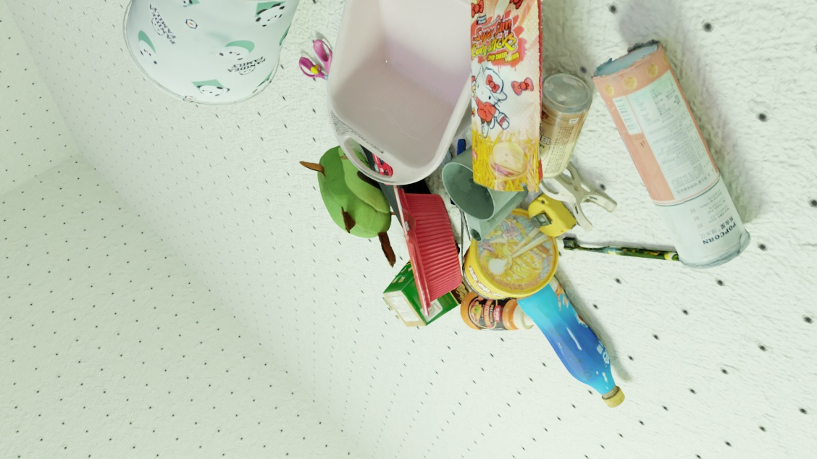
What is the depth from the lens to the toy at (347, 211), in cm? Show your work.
Edges: (326, 150), (393, 266)
Real size across the line of sight ≈ 21.7 cm
Size in the image = √((393 − 326)² + (266 − 150)²) = 134 px
Focal length ≈ 660 px
Distance = focal length × real size / size in the image = 660 × 21.7 / 134 = 106.9 cm
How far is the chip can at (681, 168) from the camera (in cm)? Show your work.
Edges: (622, 55), (723, 263)
Real size across the line of sight ≈ 21.9 cm
Size in the image = √((723 − 622)² + (263 − 55)²) = 231 px
Distance = focal length × real size / size in the image = 660 × 21.9 / 231 = 62.6 cm
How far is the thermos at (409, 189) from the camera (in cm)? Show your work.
Edges: (353, 144), (458, 252)
Real size across the line of sight ≈ 24.0 cm
Size in the image = √((458 − 353)² + (252 − 144)²) = 151 px
Distance = focal length × real size / size in the image = 660 × 24.0 / 151 = 104.9 cm
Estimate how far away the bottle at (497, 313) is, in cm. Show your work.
Edges: (460, 309), (534, 323)
Real size across the line of sight ≈ 12.1 cm
Size in the image = √((534 − 460)² + (323 − 309)²) = 75 px
Distance = focal length × real size / size in the image = 660 × 12.1 / 75 = 106.5 cm
